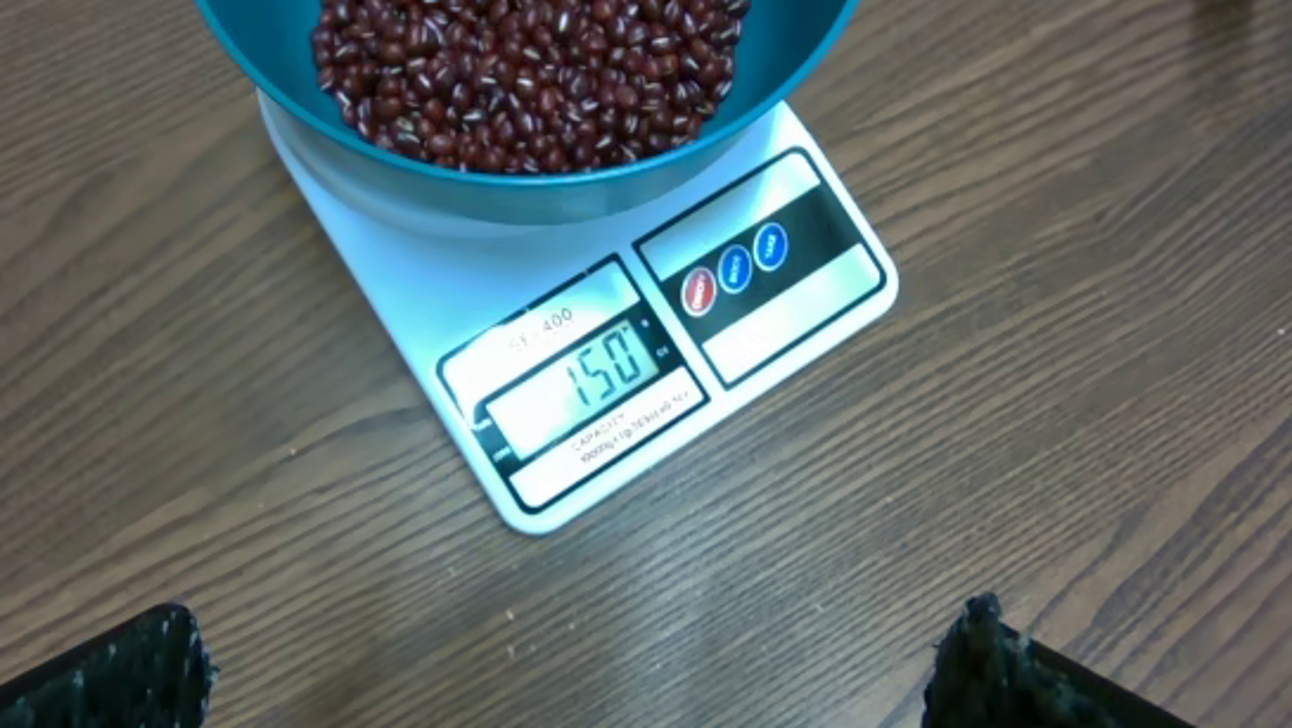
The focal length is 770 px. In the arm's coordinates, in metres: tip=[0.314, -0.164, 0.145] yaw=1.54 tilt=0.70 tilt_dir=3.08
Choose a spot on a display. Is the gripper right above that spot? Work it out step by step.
Display: pixel (605, 373)
Going straight down, the gripper lands at: (565, 603)
Gap right in the image ~ 0.011 m
Gap up in the image ~ 0.070 m
Image right, in the arm's axes = (cos(yaw), sin(yaw)) = (cos(1.54), sin(1.54)) = (0.031, 1.000)
Image up, in the arm's axes = (-sin(yaw), cos(yaw)) = (-1.000, 0.031)
Move = gap right * image right + gap up * image up = 0.011 * (0.031, 1.000) + 0.070 * (-1.000, 0.031) = (-0.070, 0.013) m
New position = tip + move = (0.314, -0.164) + (-0.070, 0.013) = (0.244, -0.151) m
Length of the move = sqrt((-0.070)**2 + 0.013**2) = 0.071 m
Lined up (within 0.02 m)? 0.071 >= 0.02, so no
